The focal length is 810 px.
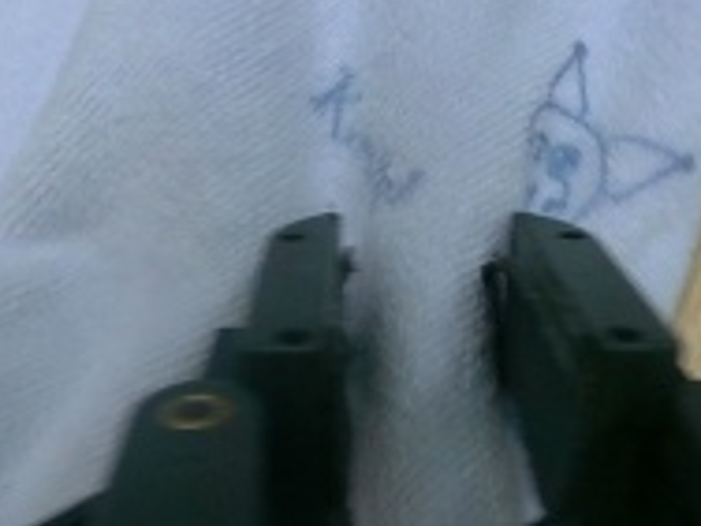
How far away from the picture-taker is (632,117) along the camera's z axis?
4.50 inches

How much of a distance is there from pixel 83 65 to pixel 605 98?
0.246ft

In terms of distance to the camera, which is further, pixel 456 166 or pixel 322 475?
pixel 456 166

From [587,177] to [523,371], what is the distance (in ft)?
0.111

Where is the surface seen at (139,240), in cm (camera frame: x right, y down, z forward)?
(-2.8, -0.3, 10.8)

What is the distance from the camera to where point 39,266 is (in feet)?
0.350

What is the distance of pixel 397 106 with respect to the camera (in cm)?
11.3

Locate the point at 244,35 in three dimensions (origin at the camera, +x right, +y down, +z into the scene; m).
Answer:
(-0.015, -0.032, 0.117)

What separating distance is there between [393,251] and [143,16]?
0.052 metres

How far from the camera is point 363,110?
0.114 meters

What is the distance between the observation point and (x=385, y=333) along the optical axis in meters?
0.099

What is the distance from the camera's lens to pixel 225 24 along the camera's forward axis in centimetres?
11.7

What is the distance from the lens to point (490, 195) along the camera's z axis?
107mm

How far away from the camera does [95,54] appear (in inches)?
4.69

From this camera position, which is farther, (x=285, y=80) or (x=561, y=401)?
(x=285, y=80)

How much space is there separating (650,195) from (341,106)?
4.4cm

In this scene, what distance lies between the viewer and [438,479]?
0.092 meters

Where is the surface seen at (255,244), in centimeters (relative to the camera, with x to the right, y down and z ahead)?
(-1.2, -0.2, 10.7)

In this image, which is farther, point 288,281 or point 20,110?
point 20,110

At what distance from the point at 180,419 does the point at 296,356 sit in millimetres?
12
